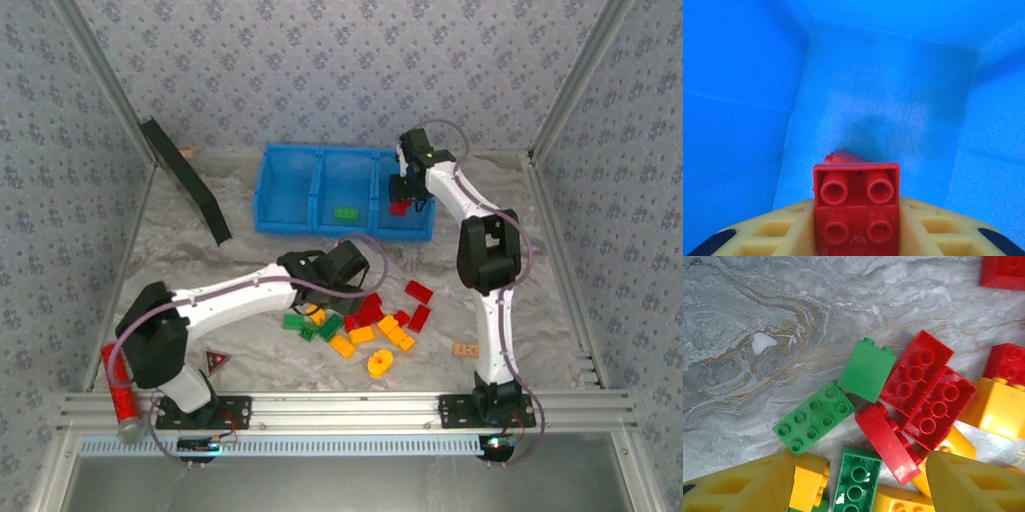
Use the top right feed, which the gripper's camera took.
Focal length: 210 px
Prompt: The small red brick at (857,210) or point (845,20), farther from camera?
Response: point (845,20)

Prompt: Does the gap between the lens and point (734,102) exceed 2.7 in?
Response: Yes.

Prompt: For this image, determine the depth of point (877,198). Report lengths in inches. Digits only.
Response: 3.0

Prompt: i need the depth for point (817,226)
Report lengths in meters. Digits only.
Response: 0.078

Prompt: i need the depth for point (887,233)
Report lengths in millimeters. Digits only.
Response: 75

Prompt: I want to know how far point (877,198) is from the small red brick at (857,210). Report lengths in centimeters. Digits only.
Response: 0.9

